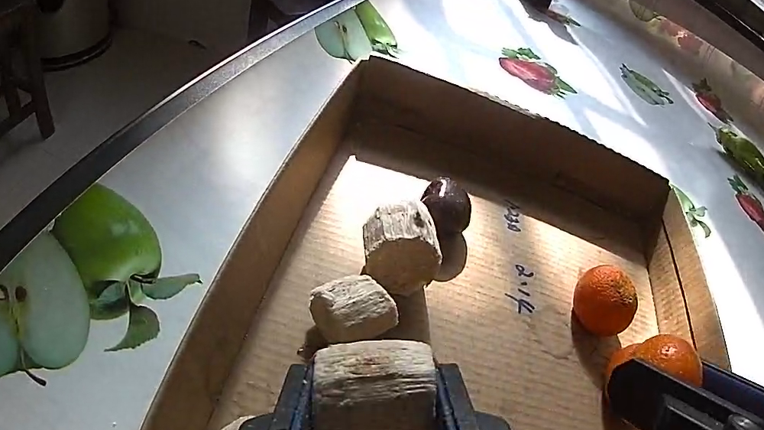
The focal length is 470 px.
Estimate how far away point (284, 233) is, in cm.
18.7
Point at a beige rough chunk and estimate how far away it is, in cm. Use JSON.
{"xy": [374, 389], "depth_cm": 10.7}
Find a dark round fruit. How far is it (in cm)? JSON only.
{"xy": [446, 200], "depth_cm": 20.4}
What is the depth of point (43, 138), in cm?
117.7
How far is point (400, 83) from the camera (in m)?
0.25
